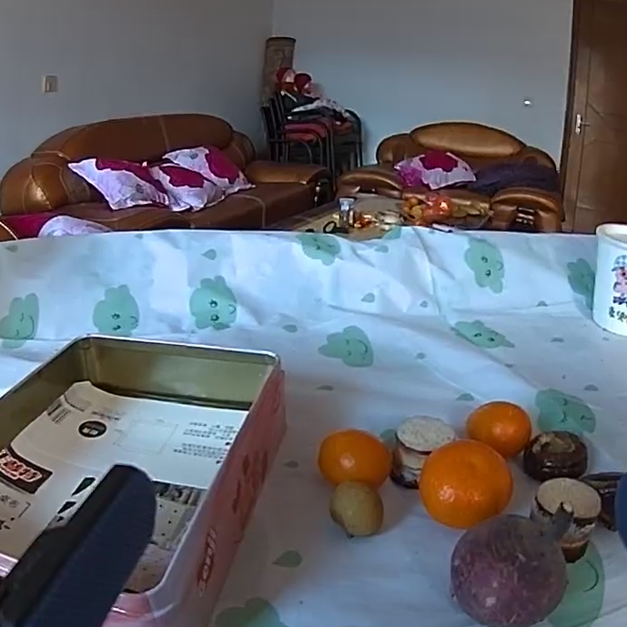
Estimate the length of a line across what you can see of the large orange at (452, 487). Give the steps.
True size ~ 4.6 cm
Edge pixels: (422, 502), (506, 462)
Apparent size = sqrt((506 - 422)**2 + (502 - 462)**2) = 93 px
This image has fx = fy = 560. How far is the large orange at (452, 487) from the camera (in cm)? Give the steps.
Distance from the camera = focal length * true size / apparent size = 560 * 4.6 / 93 = 27.7 cm
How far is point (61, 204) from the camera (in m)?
2.210
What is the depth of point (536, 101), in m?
4.143
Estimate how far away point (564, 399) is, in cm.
37.3
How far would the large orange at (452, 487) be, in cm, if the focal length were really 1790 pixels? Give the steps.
Distance from the camera = focal length * true size / apparent size = 1790 * 4.6 / 93 = 88.5 cm
